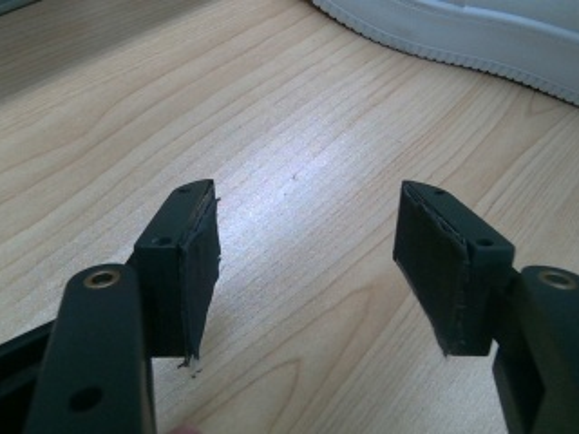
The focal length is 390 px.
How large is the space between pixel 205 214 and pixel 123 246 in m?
0.06

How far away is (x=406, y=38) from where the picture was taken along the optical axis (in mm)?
205

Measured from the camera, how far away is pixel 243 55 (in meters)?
0.19

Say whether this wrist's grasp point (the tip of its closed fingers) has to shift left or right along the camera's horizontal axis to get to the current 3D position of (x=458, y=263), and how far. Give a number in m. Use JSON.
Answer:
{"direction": "right", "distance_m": 0.032}

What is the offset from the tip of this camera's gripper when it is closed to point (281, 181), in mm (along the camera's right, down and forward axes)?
(-6, -10, 58)

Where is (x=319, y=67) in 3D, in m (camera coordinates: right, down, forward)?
(0.015, -0.075, 0.198)

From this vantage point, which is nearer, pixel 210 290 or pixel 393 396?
pixel 210 290

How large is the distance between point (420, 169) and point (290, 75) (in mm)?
77

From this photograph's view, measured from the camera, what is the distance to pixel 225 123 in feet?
0.57

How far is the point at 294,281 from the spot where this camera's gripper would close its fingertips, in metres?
0.05

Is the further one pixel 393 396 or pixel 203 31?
pixel 203 31

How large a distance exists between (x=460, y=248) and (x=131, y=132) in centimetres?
13.7

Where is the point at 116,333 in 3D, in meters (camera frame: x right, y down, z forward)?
(-0.027, 0.018, 0.061)

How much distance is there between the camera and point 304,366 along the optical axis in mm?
137

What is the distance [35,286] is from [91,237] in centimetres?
2.4

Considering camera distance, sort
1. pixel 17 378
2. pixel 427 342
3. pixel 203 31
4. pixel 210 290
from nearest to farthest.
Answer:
pixel 17 378
pixel 210 290
pixel 427 342
pixel 203 31

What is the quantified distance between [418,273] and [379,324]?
5.4cm

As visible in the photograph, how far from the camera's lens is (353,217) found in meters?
0.17

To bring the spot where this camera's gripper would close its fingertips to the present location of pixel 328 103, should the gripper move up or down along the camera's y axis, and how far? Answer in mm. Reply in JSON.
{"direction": "up", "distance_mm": 50}

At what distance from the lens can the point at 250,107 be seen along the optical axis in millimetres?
179

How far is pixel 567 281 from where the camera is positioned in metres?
0.07

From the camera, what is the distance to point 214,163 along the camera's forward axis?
0.16m

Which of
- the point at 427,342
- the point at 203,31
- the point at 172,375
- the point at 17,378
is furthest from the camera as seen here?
the point at 203,31

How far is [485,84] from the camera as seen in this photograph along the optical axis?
8.50 inches

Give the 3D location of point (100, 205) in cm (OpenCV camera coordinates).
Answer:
(-7.2, -0.4, 14.7)

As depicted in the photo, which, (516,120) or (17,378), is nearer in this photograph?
(17,378)

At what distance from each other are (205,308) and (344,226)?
0.274 ft
